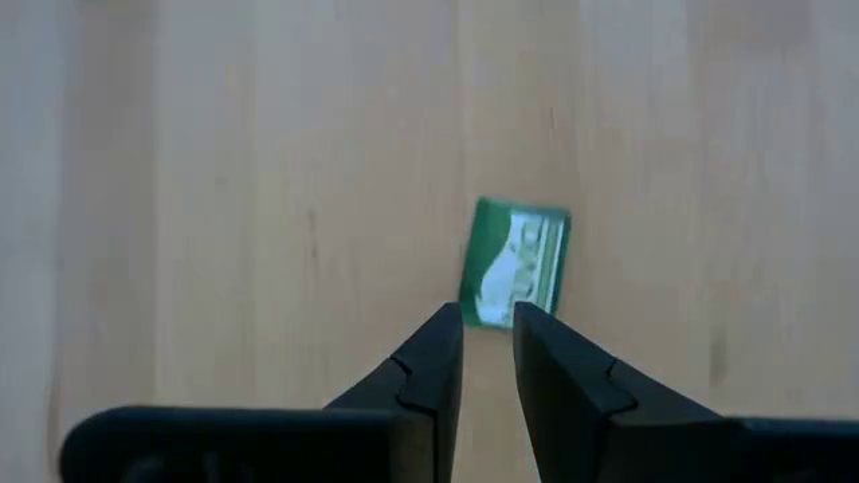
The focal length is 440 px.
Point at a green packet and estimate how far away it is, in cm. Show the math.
Position in the image: (514, 263)
Edge pixels: (505, 329), (522, 204)
Span in pixels = sqrt((522 - 505)^2 + (329 - 204)^2) = 126 px
Physical span: about 5.1 cm
Distance = focal length * physical span / span in pixels = 440 * 5.1 / 126 = 17.8 cm
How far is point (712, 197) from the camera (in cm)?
17.4
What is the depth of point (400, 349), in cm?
7.7
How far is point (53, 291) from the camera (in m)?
0.192
